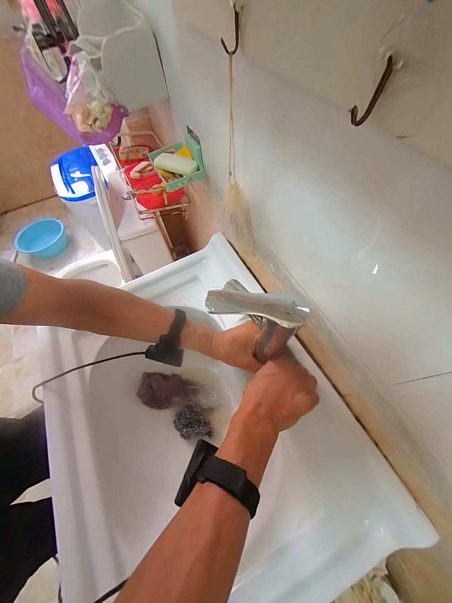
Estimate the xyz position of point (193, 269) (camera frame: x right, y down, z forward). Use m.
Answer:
(-0.082, -0.082, 0.560)

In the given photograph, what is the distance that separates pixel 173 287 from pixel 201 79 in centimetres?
43.9

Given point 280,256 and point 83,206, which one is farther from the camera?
point 83,206

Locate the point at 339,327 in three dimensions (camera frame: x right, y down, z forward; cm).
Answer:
(14.6, 3.4, 28.0)

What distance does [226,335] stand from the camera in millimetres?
404

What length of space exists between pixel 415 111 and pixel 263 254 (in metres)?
0.280

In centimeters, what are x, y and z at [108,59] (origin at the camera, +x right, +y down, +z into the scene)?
(-24.1, -49.4, 44.3)

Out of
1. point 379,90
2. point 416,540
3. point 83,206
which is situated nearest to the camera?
point 379,90

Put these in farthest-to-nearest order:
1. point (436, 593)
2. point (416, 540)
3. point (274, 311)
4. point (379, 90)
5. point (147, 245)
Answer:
point (147, 245), point (436, 593), point (416, 540), point (274, 311), point (379, 90)

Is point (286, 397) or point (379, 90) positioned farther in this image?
point (286, 397)

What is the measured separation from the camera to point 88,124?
18.58 inches

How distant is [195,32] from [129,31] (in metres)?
0.183

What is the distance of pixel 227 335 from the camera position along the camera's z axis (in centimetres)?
40.2

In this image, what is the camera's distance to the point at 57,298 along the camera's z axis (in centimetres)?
30.3

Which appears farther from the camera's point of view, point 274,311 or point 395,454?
point 395,454

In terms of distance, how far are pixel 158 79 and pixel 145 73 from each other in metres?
0.027

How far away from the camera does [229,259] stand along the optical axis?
1.727ft

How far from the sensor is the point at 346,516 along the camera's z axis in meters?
0.316

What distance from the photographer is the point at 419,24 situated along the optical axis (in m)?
0.100

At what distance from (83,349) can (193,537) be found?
1.431ft

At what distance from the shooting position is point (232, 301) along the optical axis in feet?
0.798

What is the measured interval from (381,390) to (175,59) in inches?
24.98

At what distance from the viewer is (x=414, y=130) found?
0.119 m
